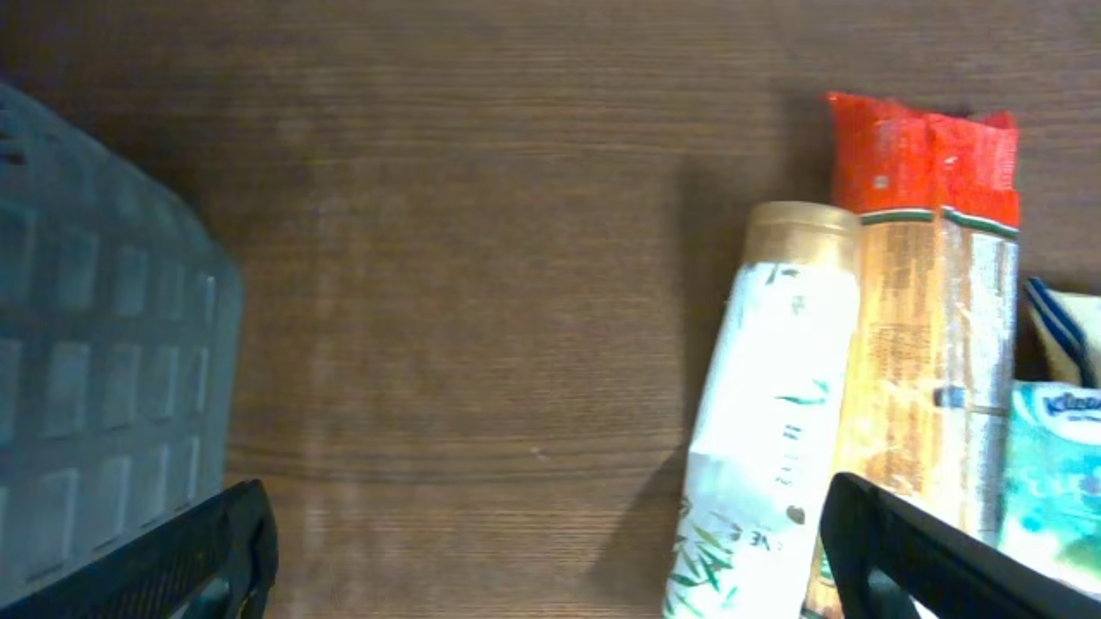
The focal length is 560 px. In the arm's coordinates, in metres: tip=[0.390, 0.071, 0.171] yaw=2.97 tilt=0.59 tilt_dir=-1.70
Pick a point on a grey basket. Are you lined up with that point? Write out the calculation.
Grey basket: at (121, 281)
Where the gripper would land: (560, 427)
Offset right in the picture ≈ -0.142 m
Offset up in the picture ≈ 0.053 m
Picture right, in the arm's axes = (cos(yaw), sin(yaw)) = (cos(2.97), sin(2.97)) = (-0.985, 0.171)
Picture up, in the arm's axes = (-sin(yaw), cos(yaw)) = (-0.171, -0.985)
Move = offset right × picture right + offset up × picture up = -0.142 × (-0.985, 0.171) + 0.053 × (-0.171, -0.985) = (0.131, -0.076) m
Goal = tip + move = (0.390, 0.071) + (0.131, -0.076) = (0.521, -0.005) m
Distance to move = √(0.131² + (-0.076)²) = 0.151 m
Lined up (within 0.02 m)? 0.151 ≥ 0.02, so no
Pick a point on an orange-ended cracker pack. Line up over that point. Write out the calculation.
Orange-ended cracker pack: at (922, 174)
Where the gripper would land: (560, 427)
Offset right in the picture ≈ 0.158 m
Offset up in the picture ≈ 0.114 m
Picture right, in the arm's axes = (cos(yaw), sin(yaw)) = (cos(2.97), sin(2.97)) = (-0.985, 0.171)
Picture up, in the arm's axes = (-sin(yaw), cos(yaw)) = (-0.171, -0.985)
Move = offset right × picture right + offset up × picture up = 0.158 × (-0.985, 0.171) + 0.114 × (-0.171, -0.985) = (-0.175, -0.085) m
Goal = tip + move = (0.390, 0.071) + (-0.175, -0.085) = (0.215, -0.014) m
Distance to move = √((-0.175)² + (-0.085)²) = 0.195 m
Already lined up (within 0.02 m)? 0.195 ≥ 0.02, so no
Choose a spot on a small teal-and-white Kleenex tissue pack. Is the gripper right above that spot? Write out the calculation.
Small teal-and-white Kleenex tissue pack: at (1053, 454)
Where the gripper would land: (560, 427)
Offset right in the picture ≈ 0.204 m
Offset up in the picture ≈ -0.006 m
Picture right, in the arm's axes = (cos(yaw), sin(yaw)) = (cos(2.97), sin(2.97)) = (-0.985, 0.171)
Picture up, in the arm's axes = (-sin(yaw), cos(yaw)) = (-0.171, -0.985)
Move = offset right × picture right + offset up × picture up = 0.204 × (-0.985, 0.171) + (-0.006) × (-0.171, -0.985) = (-0.200, 0.041) m
Goal = tip + move = (0.390, 0.071) + (-0.200, 0.041) = (0.190, 0.112) m
Distance to move = √((-0.200)² + 0.041²) = 0.204 m
Lined up (within 0.02 m)? 0.204 ≥ 0.02, so no
